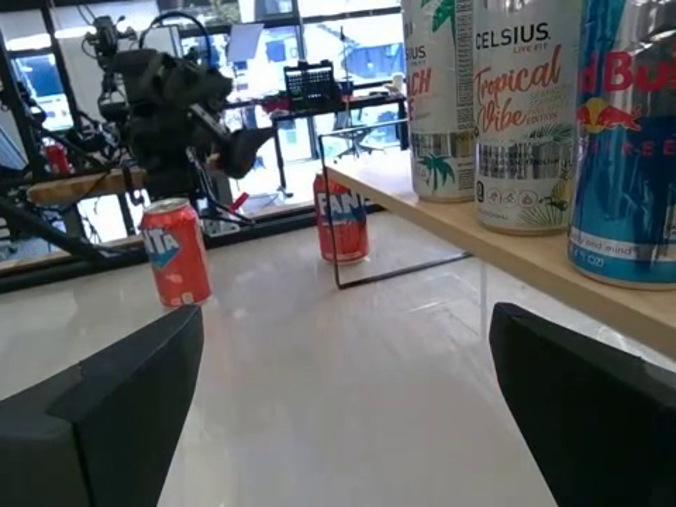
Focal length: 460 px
Q: Tell me the distance from the camera to the spot at pixel [54, 310]. I need it in millimetres. Return JSON.
A: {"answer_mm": 640}
Q: From the camera's point of view, how much farther is the spot at pixel [342, 55] than the spot at pixel [406, 345]? I need it in millimetres. Return JSON.
A: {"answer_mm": 3293}
Q: How far does the spot at pixel [672, 324] sit from the spot at pixel [426, 293]? I need it in millimetres. Return JSON.
A: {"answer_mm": 378}
Q: Please determine how far apart the spot at pixel [107, 462] and the spot at pixel [406, 345] are. I need it in millimetres. Return JSON.
A: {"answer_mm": 400}
Q: From the viewpoint of this shot, is the spot at pixel [672, 324] under 90 millimeters away? Return JSON.
A: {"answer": false}
Q: How far from the camera would you say the spot at pixel [458, 157] is? I need it in millimetres. Return JSON.
A: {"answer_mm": 310}
Q: Which is nearer to us in this shot, the spot at pixel [426, 293] or the spot at pixel [107, 462]? Return JSON.
A: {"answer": "spot at pixel [107, 462]"}
